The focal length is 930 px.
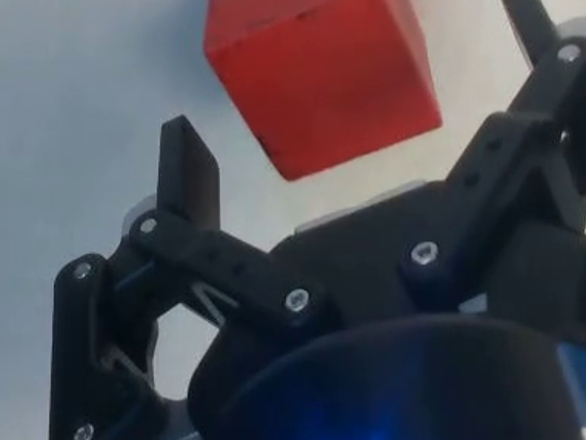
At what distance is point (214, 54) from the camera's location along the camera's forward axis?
0.24 meters

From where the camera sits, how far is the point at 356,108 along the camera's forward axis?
0.25m

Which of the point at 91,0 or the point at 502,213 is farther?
the point at 91,0

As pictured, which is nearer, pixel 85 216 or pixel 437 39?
pixel 437 39

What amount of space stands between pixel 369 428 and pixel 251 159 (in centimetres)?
21.9

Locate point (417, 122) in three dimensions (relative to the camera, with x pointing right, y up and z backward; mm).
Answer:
(33, 26, -253)

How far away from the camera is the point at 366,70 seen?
0.794 feet

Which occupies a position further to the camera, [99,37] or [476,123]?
[476,123]

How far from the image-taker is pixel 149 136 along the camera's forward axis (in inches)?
12.56

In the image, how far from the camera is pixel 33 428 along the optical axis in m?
0.43

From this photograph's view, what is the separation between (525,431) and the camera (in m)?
0.11

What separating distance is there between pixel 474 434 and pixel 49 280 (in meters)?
0.28

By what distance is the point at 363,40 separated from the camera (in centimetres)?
23.7

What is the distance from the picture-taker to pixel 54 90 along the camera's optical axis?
307 mm

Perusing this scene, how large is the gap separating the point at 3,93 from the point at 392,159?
0.13 metres

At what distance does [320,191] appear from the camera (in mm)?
336

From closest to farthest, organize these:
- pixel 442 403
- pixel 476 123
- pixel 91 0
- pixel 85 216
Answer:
pixel 442 403 < pixel 91 0 < pixel 476 123 < pixel 85 216

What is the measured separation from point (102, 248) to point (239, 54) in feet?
0.46

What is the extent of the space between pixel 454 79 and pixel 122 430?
0.19 m

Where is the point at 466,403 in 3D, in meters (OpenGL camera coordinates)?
(0.020, -0.021, -0.112)

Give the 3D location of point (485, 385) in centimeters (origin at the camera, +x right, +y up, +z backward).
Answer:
(2.3, -2.0, -11.4)

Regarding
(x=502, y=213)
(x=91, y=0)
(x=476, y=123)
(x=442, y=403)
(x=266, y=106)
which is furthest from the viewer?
(x=476, y=123)
